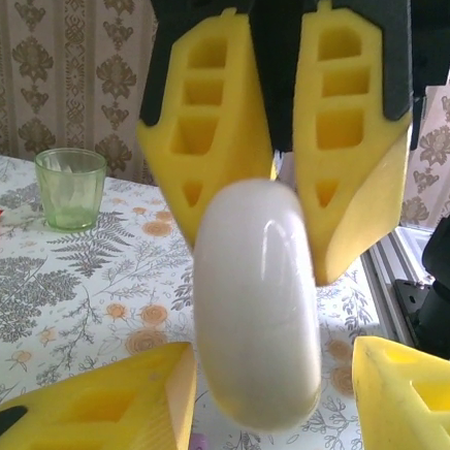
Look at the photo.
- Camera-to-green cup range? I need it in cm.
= 47.7
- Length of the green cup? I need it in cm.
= 11.0
